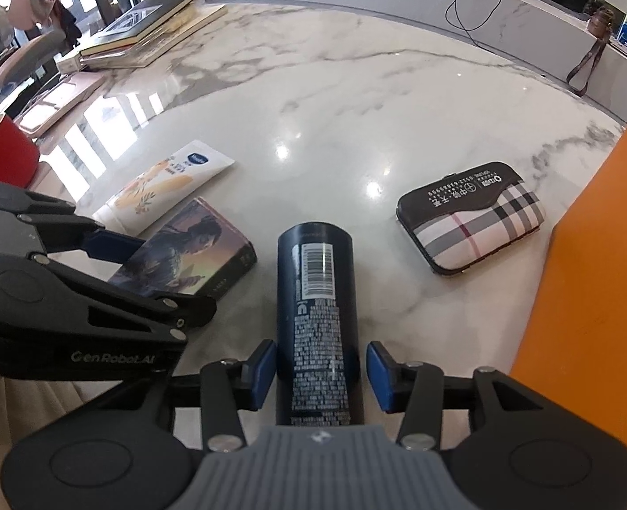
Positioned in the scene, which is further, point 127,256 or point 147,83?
point 147,83

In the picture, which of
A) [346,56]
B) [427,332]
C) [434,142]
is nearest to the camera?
[427,332]

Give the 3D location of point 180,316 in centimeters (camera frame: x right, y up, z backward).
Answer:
(-6.5, -2.9, -15.0)

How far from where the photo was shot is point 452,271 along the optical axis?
0.585 ft

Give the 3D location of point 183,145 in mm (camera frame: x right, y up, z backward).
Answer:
(-118, 99, -271)

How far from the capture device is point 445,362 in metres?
0.17

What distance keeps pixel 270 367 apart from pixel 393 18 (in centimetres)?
172.6

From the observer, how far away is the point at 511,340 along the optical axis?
16.7 centimetres

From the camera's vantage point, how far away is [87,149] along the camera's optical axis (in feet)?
0.97

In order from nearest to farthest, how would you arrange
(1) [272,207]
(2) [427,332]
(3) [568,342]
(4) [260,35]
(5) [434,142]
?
(3) [568,342] < (2) [427,332] < (1) [272,207] < (5) [434,142] < (4) [260,35]

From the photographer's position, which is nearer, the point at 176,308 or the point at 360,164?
the point at 176,308

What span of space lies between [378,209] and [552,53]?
5.000 ft

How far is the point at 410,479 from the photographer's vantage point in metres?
0.04

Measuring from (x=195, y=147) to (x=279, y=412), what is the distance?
223mm

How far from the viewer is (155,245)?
0.19 meters

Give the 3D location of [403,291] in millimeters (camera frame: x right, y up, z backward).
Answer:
(53, -21, -189)

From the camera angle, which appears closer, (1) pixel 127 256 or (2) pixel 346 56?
(1) pixel 127 256

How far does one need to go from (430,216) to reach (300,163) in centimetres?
10.8

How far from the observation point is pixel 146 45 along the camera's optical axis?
0.38 metres

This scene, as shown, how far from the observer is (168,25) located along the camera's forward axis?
40.0cm

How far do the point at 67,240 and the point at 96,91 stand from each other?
389 mm

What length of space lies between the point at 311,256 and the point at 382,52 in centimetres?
31.6

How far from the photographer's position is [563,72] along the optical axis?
0.99 meters
